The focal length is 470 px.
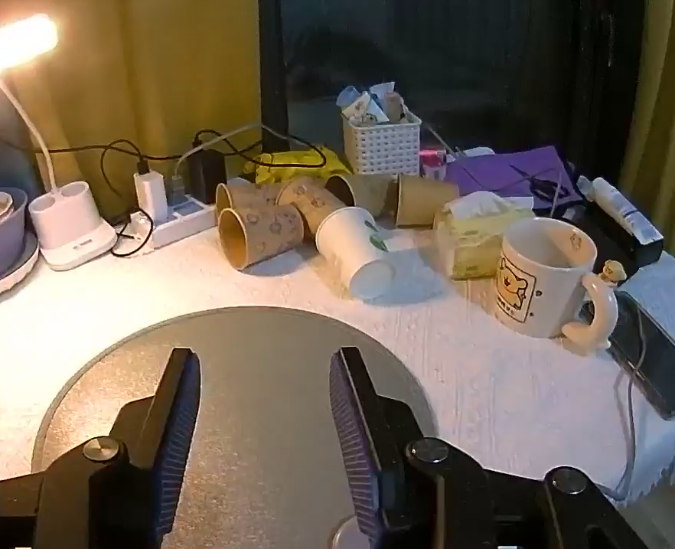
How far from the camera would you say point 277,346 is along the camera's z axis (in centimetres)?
43.0

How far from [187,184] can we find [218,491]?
45.4 centimetres

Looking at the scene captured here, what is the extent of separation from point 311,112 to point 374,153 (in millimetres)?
193

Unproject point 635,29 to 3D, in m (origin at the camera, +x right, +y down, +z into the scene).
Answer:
(0.729, -0.539, 0.832)

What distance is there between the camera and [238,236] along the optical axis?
55.8 cm

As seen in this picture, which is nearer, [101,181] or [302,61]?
[101,181]

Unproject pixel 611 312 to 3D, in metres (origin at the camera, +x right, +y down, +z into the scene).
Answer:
(0.246, 0.037, 0.368)

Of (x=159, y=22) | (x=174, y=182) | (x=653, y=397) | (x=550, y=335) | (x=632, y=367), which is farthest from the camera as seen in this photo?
(x=174, y=182)

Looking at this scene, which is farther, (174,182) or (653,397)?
(174,182)

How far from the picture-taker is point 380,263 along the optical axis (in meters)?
0.471

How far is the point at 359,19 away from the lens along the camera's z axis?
2.484 feet

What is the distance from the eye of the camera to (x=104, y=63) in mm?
511

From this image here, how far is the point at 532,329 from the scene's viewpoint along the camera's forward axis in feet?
1.414

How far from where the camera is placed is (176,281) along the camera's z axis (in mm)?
522

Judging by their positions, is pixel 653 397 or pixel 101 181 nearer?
pixel 653 397

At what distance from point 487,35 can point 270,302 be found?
2.849ft

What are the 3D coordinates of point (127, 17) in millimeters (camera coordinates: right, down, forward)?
(-254, -320, 482)

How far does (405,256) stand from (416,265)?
0.077 ft

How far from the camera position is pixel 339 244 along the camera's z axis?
1.617ft

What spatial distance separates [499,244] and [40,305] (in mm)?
524

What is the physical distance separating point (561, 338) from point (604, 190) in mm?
253

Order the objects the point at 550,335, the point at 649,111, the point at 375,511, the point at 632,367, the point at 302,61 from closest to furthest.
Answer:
the point at 375,511, the point at 632,367, the point at 550,335, the point at 302,61, the point at 649,111

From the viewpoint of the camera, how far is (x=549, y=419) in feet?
1.158
